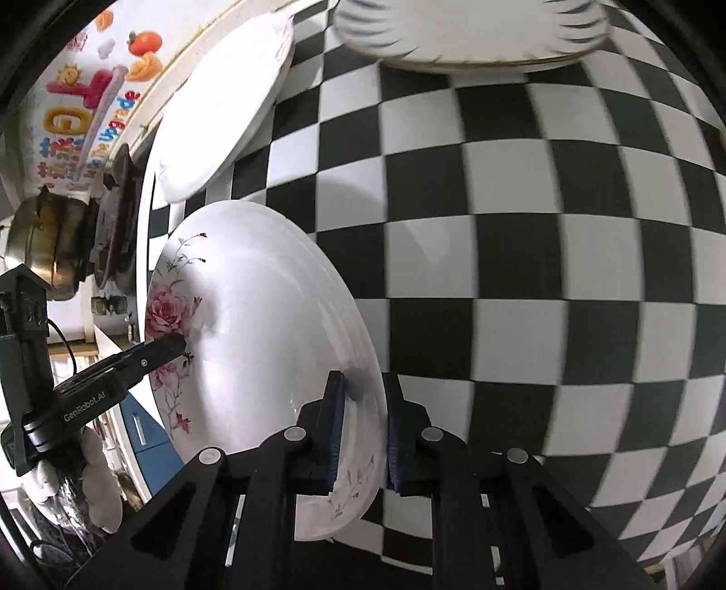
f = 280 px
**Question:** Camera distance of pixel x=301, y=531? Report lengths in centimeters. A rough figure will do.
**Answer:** The camera is separated from pixel x=301, y=531 by 11 cm.

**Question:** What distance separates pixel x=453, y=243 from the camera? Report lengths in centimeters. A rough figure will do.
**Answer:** The distance between the lens and pixel x=453, y=243 is 13 cm.

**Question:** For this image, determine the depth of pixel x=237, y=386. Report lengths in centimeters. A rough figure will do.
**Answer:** The distance from the camera to pixel x=237, y=386 comes out to 16 cm.

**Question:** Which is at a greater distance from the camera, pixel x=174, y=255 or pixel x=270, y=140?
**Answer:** Of the two, pixel x=174, y=255 and pixel x=270, y=140, the farther is pixel x=270, y=140.

